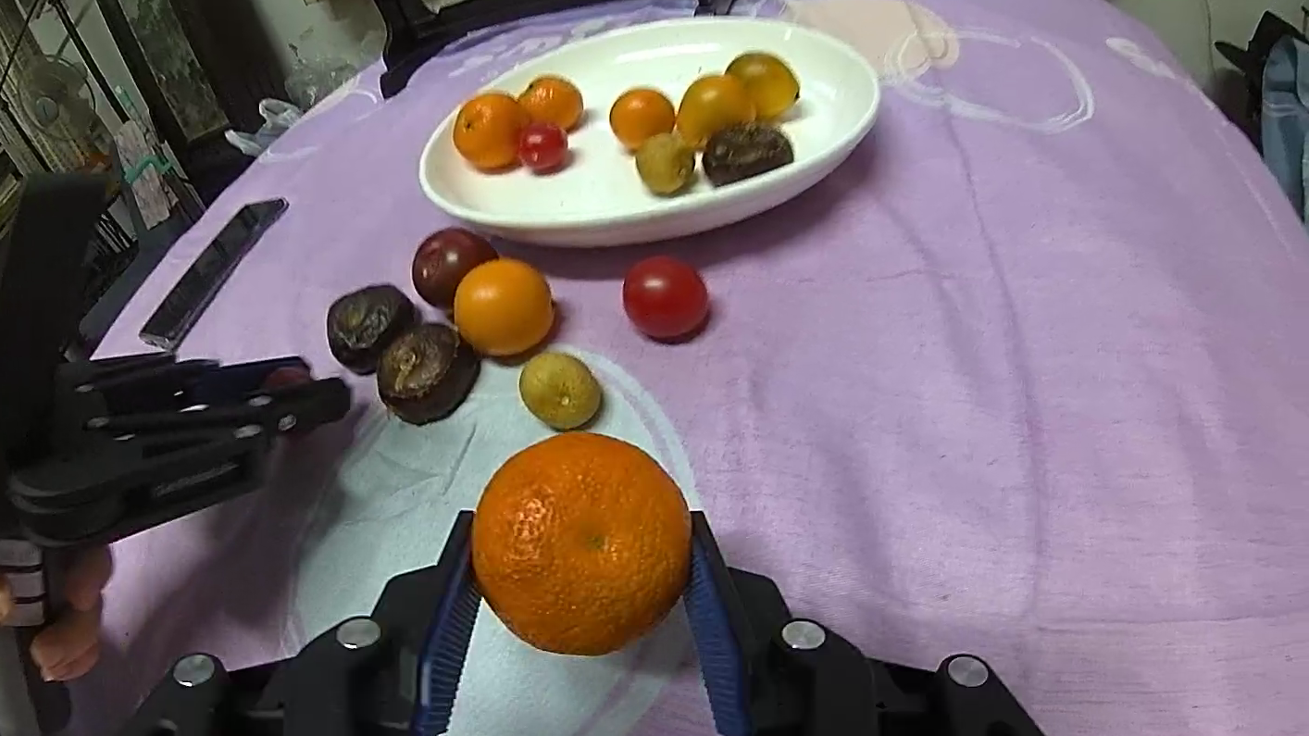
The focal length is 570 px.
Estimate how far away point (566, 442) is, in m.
0.109
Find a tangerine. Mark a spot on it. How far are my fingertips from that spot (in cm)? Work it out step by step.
Where the fingertips would meet: at (588, 539), depth ~ 12.9 cm
Tangerine: at (582, 543), depth ~ 9.6 cm
Forward = object depth - fingertip depth = 9.6 - 12.9 = -3.3 cm
Right of the fingertips ~ -0.1 cm
Down from the fingertips ~ -0.9 cm
Distance = sqrt(forward**2 + right**2 + down**2) = sqrt((-3.3)**2 + (-0.1)**2 + (-0.9)**2) = 3.4 cm
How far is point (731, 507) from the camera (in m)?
0.164
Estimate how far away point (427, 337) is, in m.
0.223
